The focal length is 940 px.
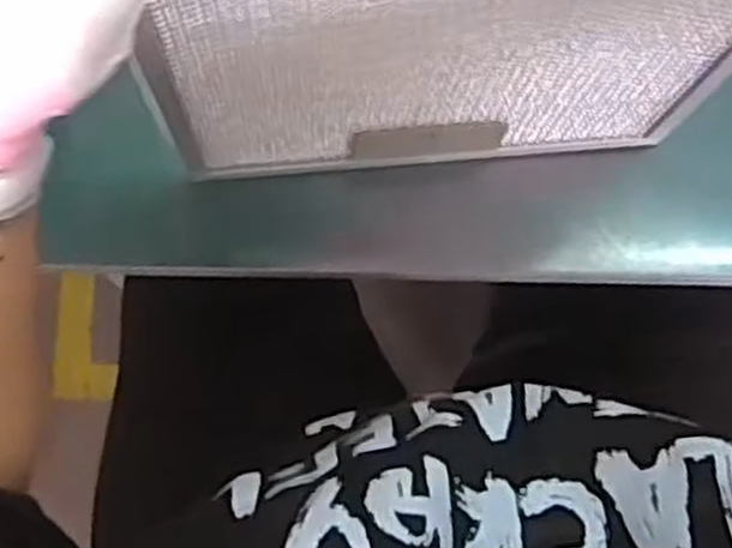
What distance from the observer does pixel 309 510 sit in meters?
0.323

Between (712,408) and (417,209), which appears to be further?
(712,408)

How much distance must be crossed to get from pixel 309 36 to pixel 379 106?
0.095 m

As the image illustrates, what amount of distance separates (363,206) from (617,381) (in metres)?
0.248

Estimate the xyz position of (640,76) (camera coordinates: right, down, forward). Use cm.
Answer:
(13.8, -10.1, 47.5)

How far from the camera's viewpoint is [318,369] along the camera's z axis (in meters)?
0.773

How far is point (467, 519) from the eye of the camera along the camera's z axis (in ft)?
1.085

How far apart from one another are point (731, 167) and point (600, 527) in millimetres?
315

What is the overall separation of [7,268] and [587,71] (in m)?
0.289

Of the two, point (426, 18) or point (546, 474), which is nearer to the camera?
point (546, 474)

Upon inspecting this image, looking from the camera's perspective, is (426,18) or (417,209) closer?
(426,18)

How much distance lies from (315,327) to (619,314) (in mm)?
239

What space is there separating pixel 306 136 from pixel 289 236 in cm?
11.9

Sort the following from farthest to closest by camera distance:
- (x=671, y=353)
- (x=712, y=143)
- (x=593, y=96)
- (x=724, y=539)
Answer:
(x=671, y=353) > (x=712, y=143) > (x=593, y=96) > (x=724, y=539)

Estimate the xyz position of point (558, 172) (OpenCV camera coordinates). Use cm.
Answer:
(11.7, -6.4, 58.0)

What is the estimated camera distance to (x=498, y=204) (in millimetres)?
592

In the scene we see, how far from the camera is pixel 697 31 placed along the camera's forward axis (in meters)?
0.426

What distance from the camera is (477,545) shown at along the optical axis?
1.068 feet

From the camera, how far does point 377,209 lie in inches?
23.97

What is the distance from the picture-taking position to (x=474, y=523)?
1.084 ft

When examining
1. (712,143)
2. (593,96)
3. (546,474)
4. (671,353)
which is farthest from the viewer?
(671,353)

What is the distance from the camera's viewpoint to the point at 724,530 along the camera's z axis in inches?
12.43

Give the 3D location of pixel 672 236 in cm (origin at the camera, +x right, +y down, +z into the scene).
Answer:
(18.4, -2.4, 57.7)
